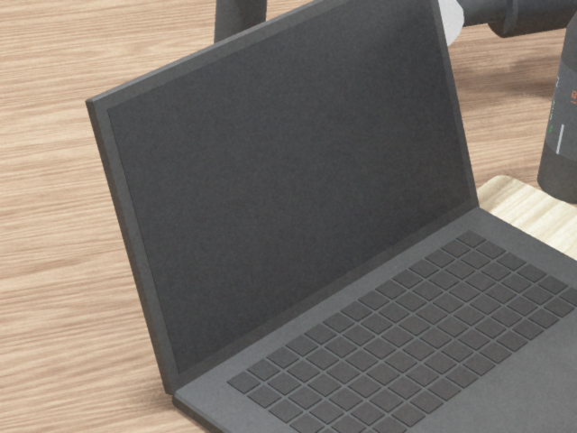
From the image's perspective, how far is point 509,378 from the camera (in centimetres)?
110.3

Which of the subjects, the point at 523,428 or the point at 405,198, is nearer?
the point at 523,428

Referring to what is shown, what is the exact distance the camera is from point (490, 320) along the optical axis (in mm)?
1152

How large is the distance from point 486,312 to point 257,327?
16.9cm

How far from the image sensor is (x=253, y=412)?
1055 mm

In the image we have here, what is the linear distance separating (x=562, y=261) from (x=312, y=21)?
269mm

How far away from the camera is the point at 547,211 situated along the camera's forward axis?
1295 mm

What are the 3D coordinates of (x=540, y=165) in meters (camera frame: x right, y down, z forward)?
(0.204, -0.041, 1.320)

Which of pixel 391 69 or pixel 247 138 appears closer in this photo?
pixel 247 138

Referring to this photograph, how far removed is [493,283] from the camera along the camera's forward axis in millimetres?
1189

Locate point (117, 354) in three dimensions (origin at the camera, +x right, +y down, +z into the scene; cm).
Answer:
(-11.7, 9.4, 111.2)

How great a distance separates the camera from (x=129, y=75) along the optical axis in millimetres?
1420

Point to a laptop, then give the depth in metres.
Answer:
[332, 236], 1.159 metres

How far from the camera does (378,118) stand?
1183 mm

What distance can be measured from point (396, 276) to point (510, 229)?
0.381 ft

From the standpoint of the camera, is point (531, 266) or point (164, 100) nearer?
point (164, 100)

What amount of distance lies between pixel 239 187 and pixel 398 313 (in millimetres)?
153

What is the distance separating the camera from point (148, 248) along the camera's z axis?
3.415 feet
